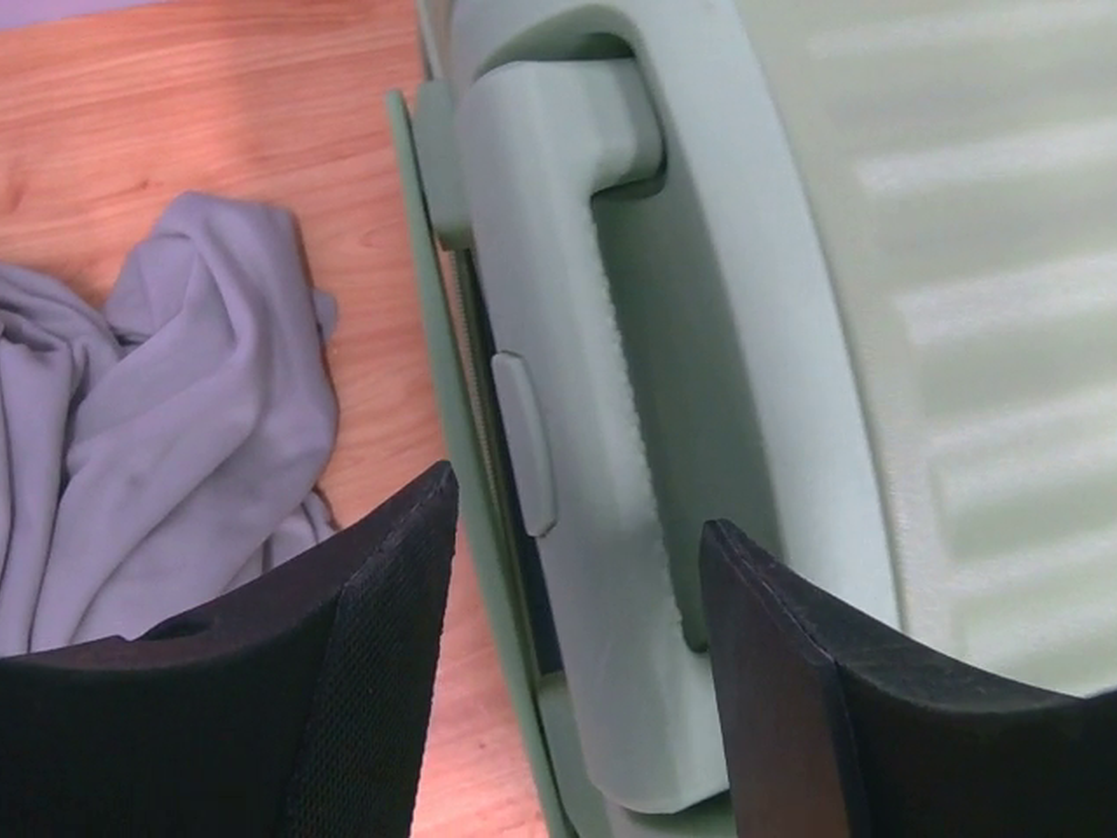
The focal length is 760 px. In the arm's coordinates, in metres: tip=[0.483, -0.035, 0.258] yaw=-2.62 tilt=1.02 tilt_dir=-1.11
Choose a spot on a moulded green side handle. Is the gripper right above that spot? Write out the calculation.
Moulded green side handle: at (561, 297)
Where the gripper would land: (573, 521)
Offset right in the image ≈ -0.004 m
Offset up in the image ≈ 0.045 m
Image right, in the arm's axes = (cos(yaw), sin(yaw)) = (cos(-2.62), sin(-2.62)) = (-0.867, -0.498)
Image up, in the arm's axes = (-sin(yaw), cos(yaw)) = (0.498, -0.867)
Move = offset right × image right + offset up × image up = -0.004 × (-0.867, -0.498) + 0.045 × (0.498, -0.867) = (0.026, -0.037) m
Target = tip + move = (0.483, -0.035) + (0.026, -0.037) = (0.509, -0.072) m
Length of the move = √(0.026² + (-0.037)²) = 0.045 m
Lined up (within 0.02 m)? 0.045 ≥ 0.02, so no
